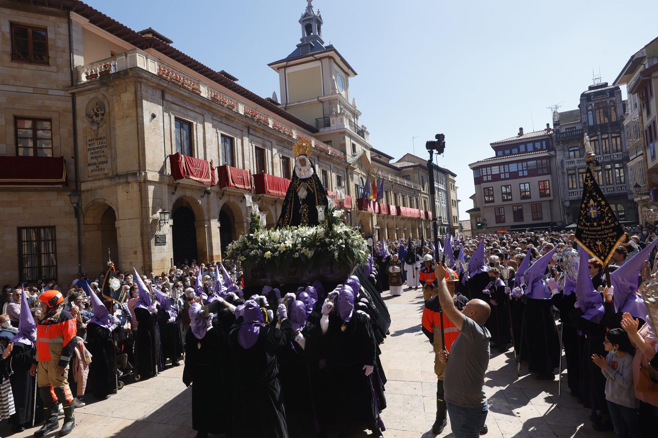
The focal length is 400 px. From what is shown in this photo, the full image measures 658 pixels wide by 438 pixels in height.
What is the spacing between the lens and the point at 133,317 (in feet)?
25.7

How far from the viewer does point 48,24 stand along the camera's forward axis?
16859 mm

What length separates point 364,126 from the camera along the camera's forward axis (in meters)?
41.8

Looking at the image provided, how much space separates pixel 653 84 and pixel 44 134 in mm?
32509

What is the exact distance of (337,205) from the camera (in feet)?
79.4

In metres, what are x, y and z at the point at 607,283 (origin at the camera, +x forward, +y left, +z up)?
(4.82, -3.32, -0.77)

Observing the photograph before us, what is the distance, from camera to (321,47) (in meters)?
41.0

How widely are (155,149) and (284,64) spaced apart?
84.5ft

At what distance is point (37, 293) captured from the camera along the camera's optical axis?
1255 centimetres

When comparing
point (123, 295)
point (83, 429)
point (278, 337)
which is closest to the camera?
point (278, 337)

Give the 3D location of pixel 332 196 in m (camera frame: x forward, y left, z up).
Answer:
(29.98, -0.28, 1.68)

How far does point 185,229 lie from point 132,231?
13.6ft

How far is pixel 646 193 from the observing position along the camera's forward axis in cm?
3134

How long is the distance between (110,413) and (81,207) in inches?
536

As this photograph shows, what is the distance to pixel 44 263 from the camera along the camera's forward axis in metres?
16.4

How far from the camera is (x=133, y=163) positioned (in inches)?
629

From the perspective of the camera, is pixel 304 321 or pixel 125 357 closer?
pixel 304 321

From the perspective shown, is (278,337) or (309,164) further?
(309,164)

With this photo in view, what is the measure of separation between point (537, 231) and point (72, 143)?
43072 millimetres

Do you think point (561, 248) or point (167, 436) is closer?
point (167, 436)

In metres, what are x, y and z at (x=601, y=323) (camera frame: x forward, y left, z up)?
(4.57, -3.08, -1.18)

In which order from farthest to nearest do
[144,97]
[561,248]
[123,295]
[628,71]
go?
[628,71] > [144,97] > [561,248] > [123,295]

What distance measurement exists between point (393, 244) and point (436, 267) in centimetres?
2228
